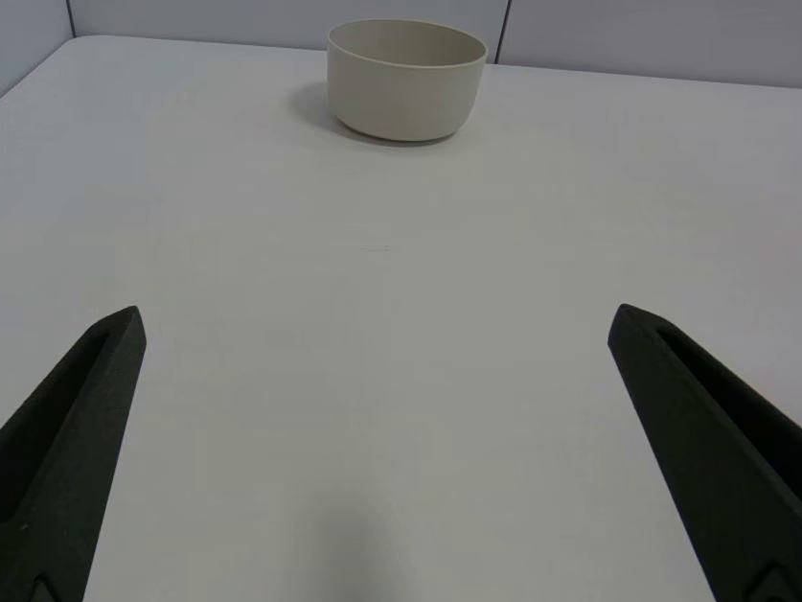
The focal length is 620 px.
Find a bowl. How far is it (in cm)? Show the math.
Pixel: (406, 79)
Edge pixels: (326, 76), (478, 84)
Size in pixels = sqrt((478 - 326)^2 + (84 - 76)^2) = 152 px
Real size ≈ 10.2 cm
Distance from the camera = focal length * real size / size in pixels = 620 * 10.2 / 152 = 41.6 cm
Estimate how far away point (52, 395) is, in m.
0.09
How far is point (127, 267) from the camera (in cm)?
30.4
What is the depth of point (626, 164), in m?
0.44
